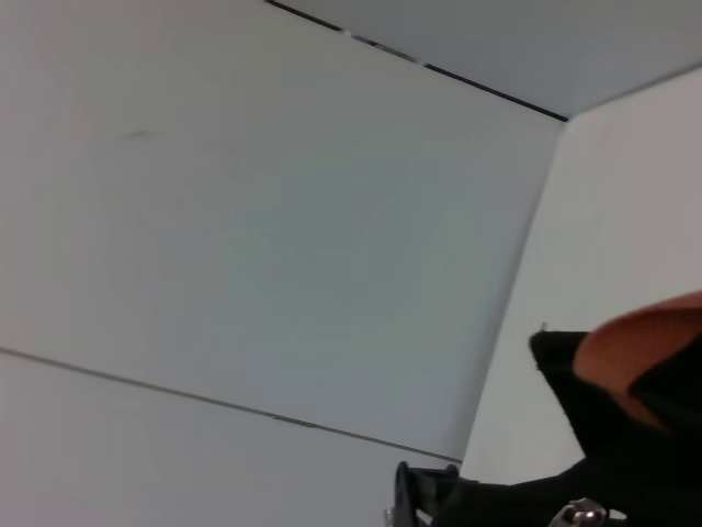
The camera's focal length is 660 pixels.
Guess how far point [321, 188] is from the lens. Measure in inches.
27.5 in
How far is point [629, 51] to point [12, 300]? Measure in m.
0.602 m
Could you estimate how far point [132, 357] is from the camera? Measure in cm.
67.1 cm
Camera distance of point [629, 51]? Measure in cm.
55.8 cm
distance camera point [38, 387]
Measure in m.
0.653 m
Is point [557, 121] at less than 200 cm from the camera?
yes
